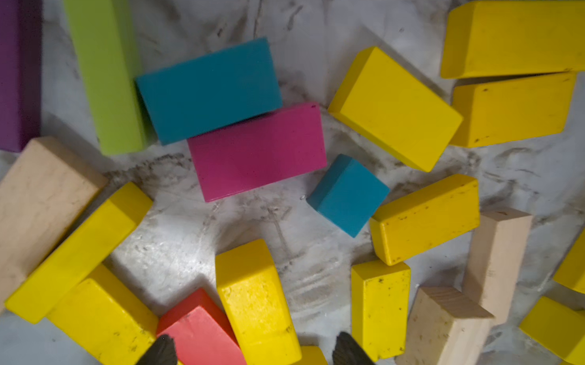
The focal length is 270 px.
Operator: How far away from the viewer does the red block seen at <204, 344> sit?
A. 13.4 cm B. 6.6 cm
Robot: A
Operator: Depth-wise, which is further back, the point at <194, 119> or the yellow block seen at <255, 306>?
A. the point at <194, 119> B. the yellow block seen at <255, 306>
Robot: B
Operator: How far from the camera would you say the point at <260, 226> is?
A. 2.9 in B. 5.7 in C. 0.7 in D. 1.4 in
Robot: B
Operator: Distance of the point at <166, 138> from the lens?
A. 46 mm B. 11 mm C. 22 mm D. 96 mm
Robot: D
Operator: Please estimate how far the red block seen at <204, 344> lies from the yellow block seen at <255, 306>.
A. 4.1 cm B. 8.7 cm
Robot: A
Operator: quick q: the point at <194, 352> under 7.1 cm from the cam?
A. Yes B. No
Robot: B
